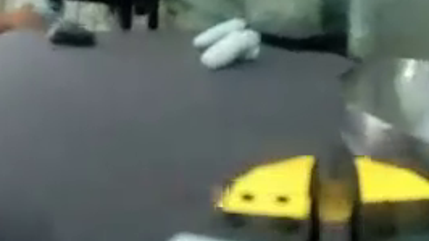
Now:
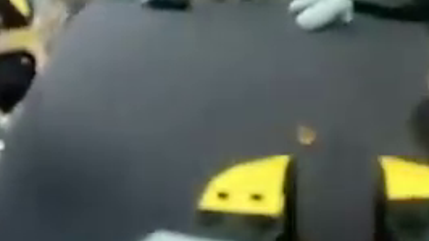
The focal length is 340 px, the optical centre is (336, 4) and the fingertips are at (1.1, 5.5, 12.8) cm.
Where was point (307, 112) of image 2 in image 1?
[223, 153]
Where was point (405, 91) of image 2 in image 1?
[319, 132]
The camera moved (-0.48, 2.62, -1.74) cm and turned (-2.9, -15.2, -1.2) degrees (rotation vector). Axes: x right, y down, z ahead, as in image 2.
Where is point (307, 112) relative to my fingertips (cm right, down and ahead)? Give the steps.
Match in image 1: (223, 153)
Lens distortion: too large to triangulate
Depth by eye ~ 29.5 cm
Right of the camera ~ -2.6 cm
Down from the camera ~ 9.7 cm
From the fingertips = (right, down, depth) - fingertips = (-2.6, 9.7, 29.5) - (1.1, 5.5, 12.8) = (-3.7, 4.2, 16.7) cm
Between the fingers? no
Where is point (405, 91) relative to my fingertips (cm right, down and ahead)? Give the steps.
Match in image 1: (319, 132)
Lens distortion: too large to triangulate
Depth by eye ~ 36.0 cm
Right of the camera ~ 7.6 cm
Down from the camera ~ 9.6 cm
From the fingertips = (right, down, depth) - fingertips = (7.6, 9.6, 36.0) - (1.1, 5.5, 12.8) = (6.5, 4.1, 23.2) cm
Between the fingers? no
